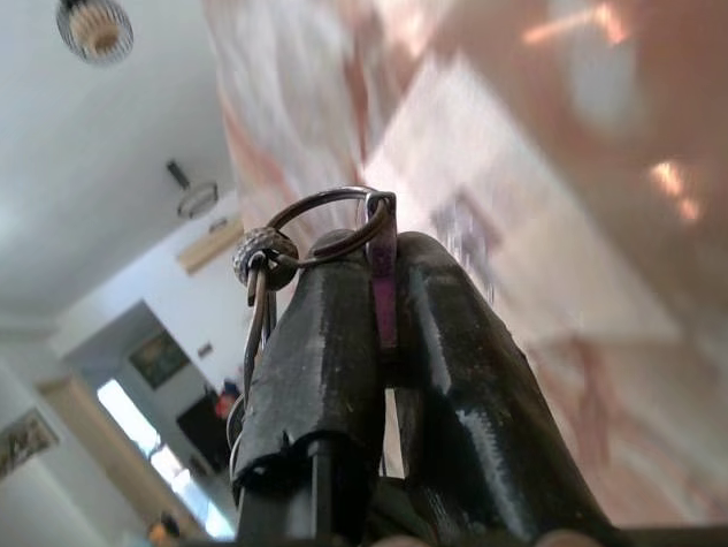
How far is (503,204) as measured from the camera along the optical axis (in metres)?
0.12

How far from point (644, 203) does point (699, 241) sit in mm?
11

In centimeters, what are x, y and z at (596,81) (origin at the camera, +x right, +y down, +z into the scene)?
(4.1, -3.4, 8.1)

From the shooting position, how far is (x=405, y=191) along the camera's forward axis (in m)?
0.17

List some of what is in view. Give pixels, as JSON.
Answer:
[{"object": "key ring", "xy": [323, 223]}]

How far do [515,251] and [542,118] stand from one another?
0.04 meters

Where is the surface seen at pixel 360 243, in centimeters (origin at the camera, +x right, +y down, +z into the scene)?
(-0.1, -0.6, 9.3)

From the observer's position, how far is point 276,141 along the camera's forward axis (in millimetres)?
302

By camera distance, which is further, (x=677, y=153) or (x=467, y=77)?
(x=467, y=77)

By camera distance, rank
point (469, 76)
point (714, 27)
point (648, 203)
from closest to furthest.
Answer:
point (714, 27)
point (648, 203)
point (469, 76)

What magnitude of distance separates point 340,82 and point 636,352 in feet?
0.43

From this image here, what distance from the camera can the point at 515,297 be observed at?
0.14 meters

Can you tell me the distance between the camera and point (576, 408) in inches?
5.78

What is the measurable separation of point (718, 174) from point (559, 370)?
0.09 m

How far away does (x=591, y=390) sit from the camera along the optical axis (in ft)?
0.44

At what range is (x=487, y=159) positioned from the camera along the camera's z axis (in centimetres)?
11.8

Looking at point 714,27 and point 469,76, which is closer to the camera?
point 714,27

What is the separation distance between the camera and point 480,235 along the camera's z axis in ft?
0.46
